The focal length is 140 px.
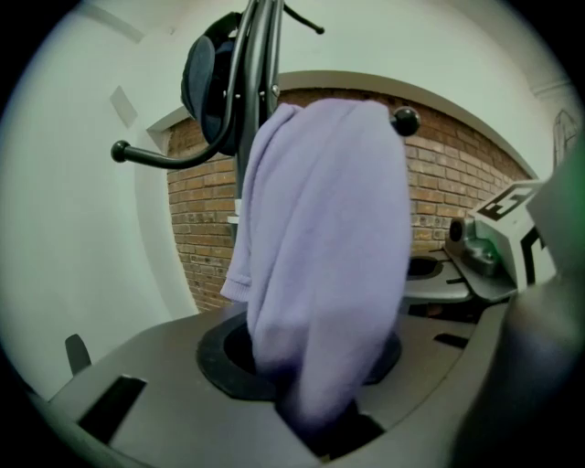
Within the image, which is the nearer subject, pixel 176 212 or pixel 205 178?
pixel 205 178

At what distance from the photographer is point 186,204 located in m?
0.601

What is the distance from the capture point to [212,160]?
53.3cm

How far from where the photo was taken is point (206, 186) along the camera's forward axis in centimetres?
56.6

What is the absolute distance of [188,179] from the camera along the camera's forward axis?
0.570m

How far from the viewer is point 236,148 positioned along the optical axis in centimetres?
12.0

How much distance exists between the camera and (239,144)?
0.116 meters

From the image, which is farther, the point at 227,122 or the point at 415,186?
the point at 415,186

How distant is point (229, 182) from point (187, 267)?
58.5 centimetres

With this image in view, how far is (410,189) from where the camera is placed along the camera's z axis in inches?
17.85

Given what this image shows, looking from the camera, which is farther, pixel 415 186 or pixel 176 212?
pixel 176 212

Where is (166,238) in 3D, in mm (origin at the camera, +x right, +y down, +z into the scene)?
(-728, 32, 620)

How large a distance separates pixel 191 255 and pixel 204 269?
0.359ft

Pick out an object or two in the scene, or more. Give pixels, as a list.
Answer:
- dark garment (208, 82)

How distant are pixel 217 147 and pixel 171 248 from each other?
86.5 centimetres

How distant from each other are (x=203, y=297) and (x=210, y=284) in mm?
160

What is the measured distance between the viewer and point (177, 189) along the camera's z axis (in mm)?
590

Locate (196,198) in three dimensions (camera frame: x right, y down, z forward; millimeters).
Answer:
(-480, -166, 586)
